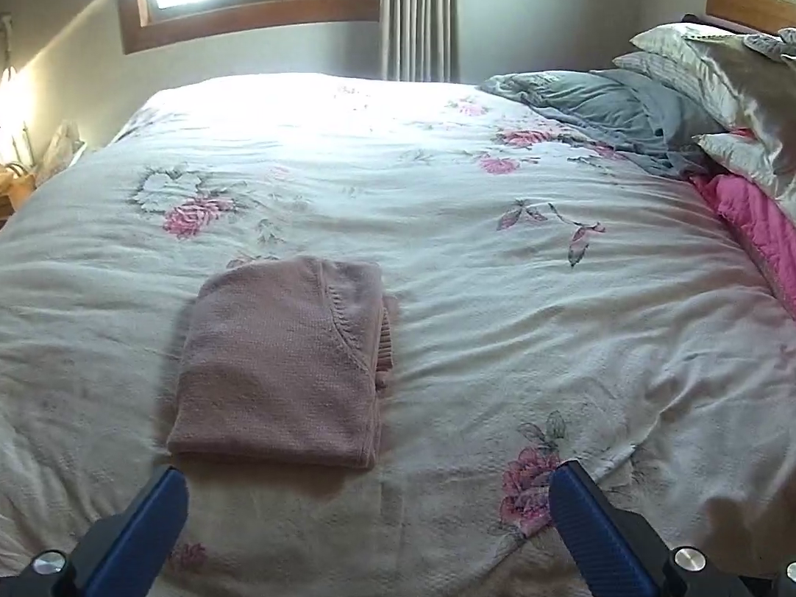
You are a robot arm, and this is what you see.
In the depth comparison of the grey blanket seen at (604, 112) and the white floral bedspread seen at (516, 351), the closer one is the white floral bedspread.
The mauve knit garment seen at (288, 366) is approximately 9.1 in in width.
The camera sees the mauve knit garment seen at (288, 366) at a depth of 18.0 in.
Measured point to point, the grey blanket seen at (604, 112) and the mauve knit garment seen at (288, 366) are 44.9 in apart.
